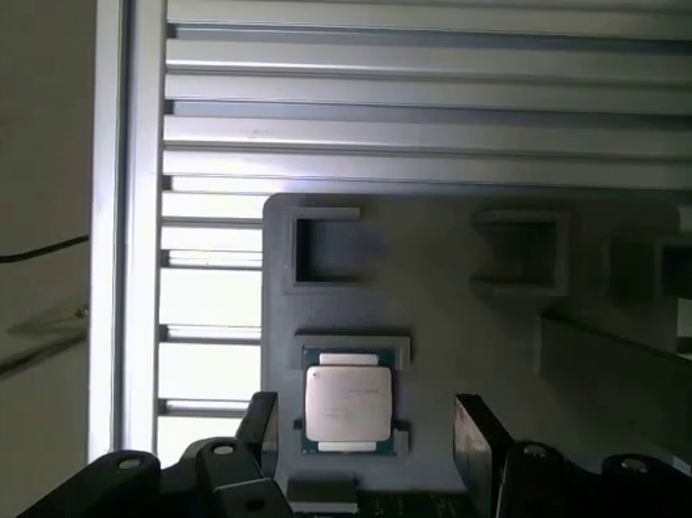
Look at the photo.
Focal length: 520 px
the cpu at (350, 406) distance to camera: 254 millimetres
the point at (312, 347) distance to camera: 255 millimetres
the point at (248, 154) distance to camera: 268 millimetres
